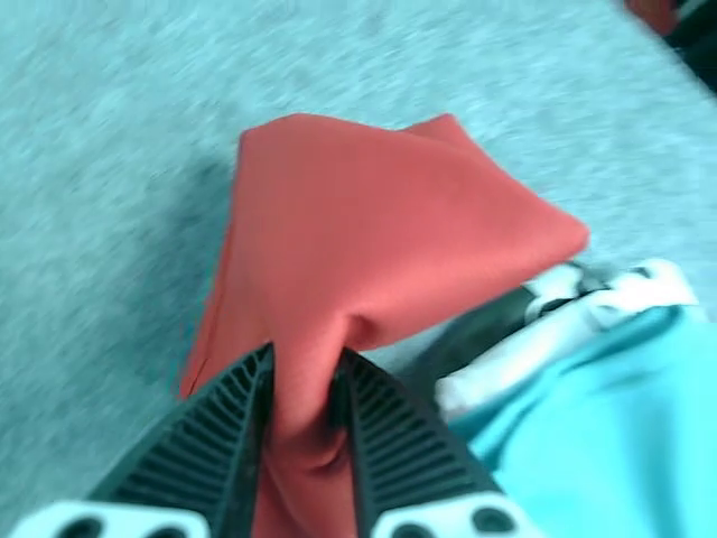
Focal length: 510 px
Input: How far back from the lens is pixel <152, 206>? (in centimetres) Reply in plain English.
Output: Pixel <152, 206> has a depth from the camera of 29.3 centimetres.
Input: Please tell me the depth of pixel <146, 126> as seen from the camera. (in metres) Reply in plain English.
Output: The range from the camera to pixel <146, 126> is 0.300 metres.
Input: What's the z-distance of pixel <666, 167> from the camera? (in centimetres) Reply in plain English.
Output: The z-distance from the camera to pixel <666, 167> is 29.1 centimetres.
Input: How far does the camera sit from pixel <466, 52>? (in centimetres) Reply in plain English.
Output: The range from the camera to pixel <466, 52> is 30.2 centimetres.
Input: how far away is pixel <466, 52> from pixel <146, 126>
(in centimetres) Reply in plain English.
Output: The segment joining pixel <146, 126> and pixel <466, 52> has a length of 19.3 centimetres.
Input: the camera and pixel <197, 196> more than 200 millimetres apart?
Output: yep
